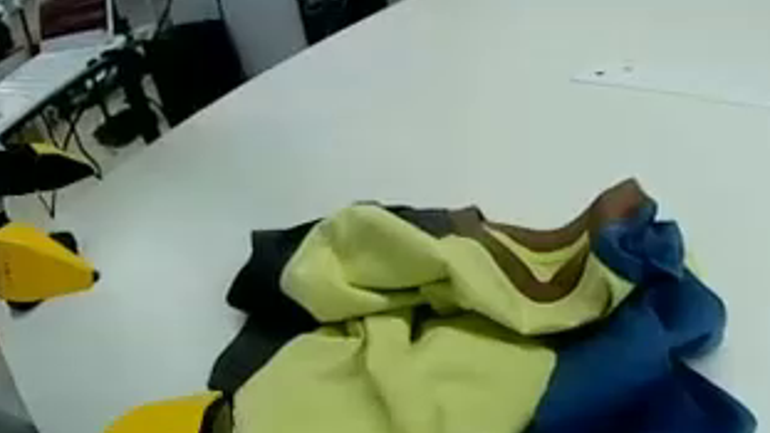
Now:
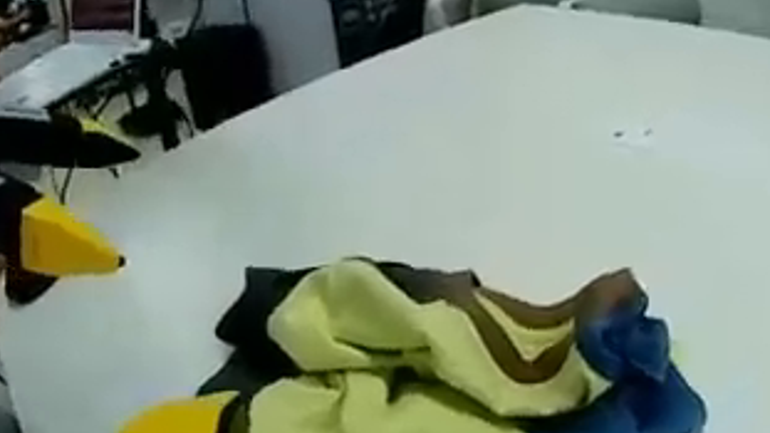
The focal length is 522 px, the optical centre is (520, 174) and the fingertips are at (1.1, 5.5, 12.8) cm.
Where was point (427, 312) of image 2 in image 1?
[442, 244]
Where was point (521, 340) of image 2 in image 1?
[534, 263]
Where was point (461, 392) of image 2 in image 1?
[485, 317]
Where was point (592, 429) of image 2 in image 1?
[620, 333]
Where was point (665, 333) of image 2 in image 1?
[677, 234]
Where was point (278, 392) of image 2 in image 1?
[298, 348]
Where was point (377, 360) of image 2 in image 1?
[395, 300]
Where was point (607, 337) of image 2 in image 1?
[623, 242]
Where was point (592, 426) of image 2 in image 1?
[620, 331]
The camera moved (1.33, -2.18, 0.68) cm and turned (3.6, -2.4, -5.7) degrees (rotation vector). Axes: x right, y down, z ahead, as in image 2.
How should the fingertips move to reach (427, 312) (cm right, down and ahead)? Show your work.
In image 1: (442, 244)
Lens distortion: too large to triangulate
Depth by eye ~ 25.1 cm
Right of the camera ~ -4.7 cm
Down from the camera ~ 6.9 cm
Offset = (right, down, depth) - fingertips = (-4.7, 6.9, 25.1) - (1.1, 5.5, 12.8) = (-5.8, 1.4, 12.3) cm
Would the fingertips close on that exact spot? no
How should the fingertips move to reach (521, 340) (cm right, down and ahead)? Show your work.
In image 1: (534, 263)
Lens distortion: too large to triangulate
Depth by eye ~ 27.6 cm
Right of the camera ~ 0.0 cm
Down from the camera ~ 9.1 cm
Offset = (right, down, depth) - fingertips = (0.0, 9.1, 27.6) - (1.1, 5.5, 12.8) = (-1.1, 3.6, 14.8) cm
Would the fingertips close on that exact spot? no
